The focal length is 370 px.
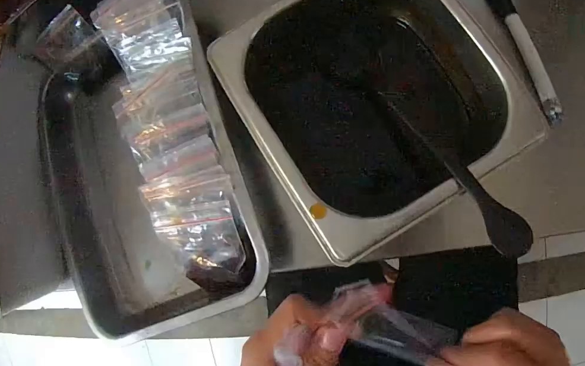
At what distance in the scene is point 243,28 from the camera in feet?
0.78

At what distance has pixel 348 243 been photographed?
207mm

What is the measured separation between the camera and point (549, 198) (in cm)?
27.1

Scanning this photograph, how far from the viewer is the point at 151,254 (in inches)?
13.28

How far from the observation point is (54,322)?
1.49 metres

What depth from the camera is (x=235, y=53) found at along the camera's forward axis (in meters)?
0.23

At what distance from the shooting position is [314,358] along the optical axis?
211 mm

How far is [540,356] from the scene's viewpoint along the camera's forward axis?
167mm

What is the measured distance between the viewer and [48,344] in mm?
1337
